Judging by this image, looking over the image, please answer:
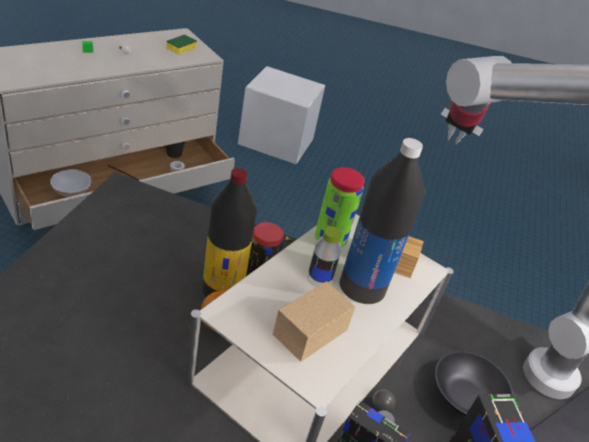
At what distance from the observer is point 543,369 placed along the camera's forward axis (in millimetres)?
1239

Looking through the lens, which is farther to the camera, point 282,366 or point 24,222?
point 24,222

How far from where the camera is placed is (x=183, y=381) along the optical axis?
1112 millimetres

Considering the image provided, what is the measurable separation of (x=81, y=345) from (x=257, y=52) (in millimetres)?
2892

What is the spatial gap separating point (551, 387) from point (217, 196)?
30.10 inches

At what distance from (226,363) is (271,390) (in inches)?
3.96

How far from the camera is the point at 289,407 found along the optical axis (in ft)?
3.617

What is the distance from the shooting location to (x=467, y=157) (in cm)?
319.5

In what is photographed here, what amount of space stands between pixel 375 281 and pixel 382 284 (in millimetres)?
18

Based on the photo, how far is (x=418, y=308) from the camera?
136.1cm

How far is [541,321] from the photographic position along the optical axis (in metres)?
2.335

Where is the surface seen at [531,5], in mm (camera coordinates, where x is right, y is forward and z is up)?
(1660, 4240, 1511)

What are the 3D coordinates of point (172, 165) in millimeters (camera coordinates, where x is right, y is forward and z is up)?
(-495, 2456, 226)

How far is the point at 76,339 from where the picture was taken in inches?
44.95

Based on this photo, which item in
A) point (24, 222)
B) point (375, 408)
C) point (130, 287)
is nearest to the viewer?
point (375, 408)

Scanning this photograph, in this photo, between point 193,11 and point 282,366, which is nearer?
point 282,366

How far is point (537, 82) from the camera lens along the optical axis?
3.339 ft
